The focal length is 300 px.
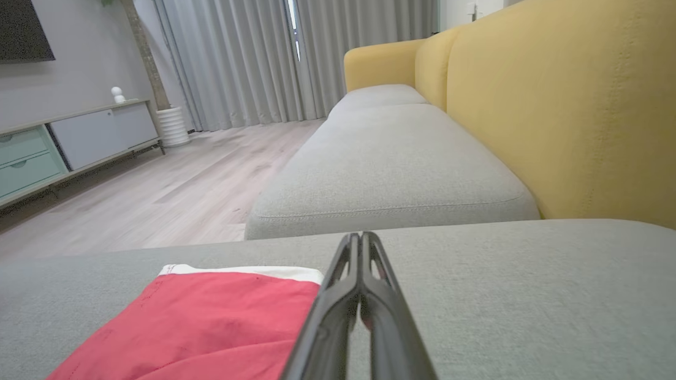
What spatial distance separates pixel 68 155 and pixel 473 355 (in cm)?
253.9

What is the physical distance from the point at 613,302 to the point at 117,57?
11.998ft

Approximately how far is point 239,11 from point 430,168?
3.456m

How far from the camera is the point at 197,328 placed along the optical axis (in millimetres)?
197

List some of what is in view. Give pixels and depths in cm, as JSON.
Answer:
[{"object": "folded garment", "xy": [196, 335], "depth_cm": 19.4}, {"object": "low cabinet", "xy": [37, 151], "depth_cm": 182.4}]

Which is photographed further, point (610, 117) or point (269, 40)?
point (269, 40)

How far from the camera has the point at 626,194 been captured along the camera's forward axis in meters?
0.418

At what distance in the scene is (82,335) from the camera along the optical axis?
0.267m

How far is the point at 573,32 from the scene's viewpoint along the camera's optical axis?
0.457 m

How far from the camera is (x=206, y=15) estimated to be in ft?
11.015

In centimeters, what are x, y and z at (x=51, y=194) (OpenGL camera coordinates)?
(-201.8, -3.1, -218.8)

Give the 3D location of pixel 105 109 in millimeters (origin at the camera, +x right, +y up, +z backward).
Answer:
(-1661, 572, -2280)

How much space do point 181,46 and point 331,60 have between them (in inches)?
64.36

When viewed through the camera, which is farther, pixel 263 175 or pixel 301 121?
pixel 301 121

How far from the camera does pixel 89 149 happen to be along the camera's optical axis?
83.51 inches

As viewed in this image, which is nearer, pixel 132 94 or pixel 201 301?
pixel 201 301

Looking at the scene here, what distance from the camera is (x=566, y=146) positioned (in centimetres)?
46.8

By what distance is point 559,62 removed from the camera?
485 millimetres
